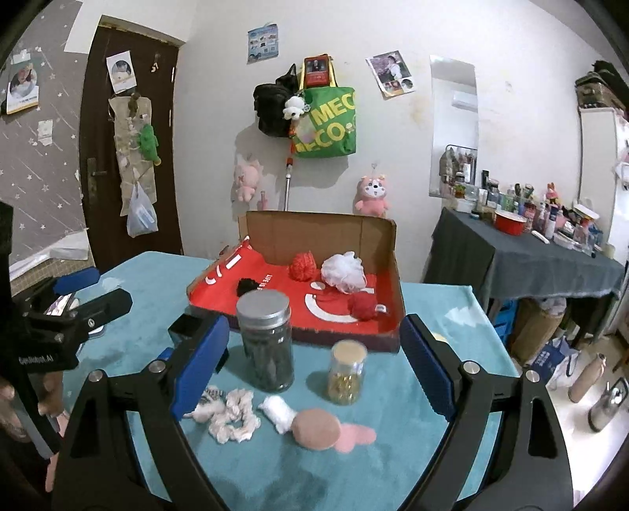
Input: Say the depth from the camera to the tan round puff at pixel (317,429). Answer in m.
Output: 0.21
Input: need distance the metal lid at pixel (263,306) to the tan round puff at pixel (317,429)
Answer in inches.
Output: 6
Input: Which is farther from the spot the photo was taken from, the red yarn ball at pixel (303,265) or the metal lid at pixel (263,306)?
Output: red yarn ball
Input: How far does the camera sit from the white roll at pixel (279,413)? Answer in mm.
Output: 226
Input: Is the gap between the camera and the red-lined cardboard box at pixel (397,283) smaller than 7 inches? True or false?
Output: false
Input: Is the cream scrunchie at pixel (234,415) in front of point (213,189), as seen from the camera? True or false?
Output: true
